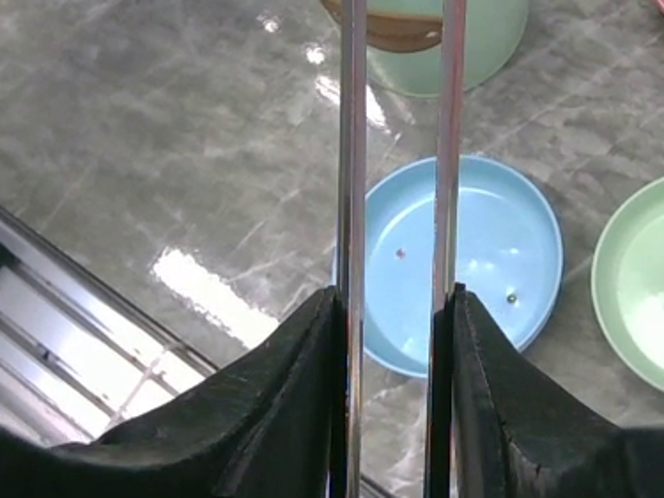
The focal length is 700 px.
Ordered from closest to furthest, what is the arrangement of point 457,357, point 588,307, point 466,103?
point 457,357 → point 588,307 → point 466,103

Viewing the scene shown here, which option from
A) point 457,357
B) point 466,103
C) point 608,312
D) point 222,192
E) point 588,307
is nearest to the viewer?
point 457,357

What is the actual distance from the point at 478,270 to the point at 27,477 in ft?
1.052

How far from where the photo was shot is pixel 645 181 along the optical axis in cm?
34.1

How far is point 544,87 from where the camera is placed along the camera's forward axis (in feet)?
1.174

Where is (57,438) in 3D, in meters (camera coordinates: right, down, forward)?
(-0.147, 0.102, 0.398)

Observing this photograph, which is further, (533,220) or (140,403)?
(140,403)

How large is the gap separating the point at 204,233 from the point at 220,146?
4.9 centimetres

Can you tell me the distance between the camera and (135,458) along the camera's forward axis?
6.6cm

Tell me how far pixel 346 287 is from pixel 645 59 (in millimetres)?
280

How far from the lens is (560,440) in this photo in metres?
0.071

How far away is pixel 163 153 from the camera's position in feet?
1.327

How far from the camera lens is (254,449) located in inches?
2.92

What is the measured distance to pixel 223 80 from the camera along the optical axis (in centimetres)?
40.1

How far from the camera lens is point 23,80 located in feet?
1.410

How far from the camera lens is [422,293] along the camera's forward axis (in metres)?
0.355

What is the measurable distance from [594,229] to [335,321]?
253 mm

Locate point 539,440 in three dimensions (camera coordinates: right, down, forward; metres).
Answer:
(0.021, 0.020, 0.071)

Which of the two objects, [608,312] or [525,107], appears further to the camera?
[525,107]

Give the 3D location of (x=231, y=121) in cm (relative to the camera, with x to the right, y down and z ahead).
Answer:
(-5.6, -7.2, 39.7)

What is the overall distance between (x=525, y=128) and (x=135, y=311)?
0.766ft

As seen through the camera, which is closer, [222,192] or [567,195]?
[567,195]

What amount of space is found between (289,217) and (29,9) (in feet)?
0.684
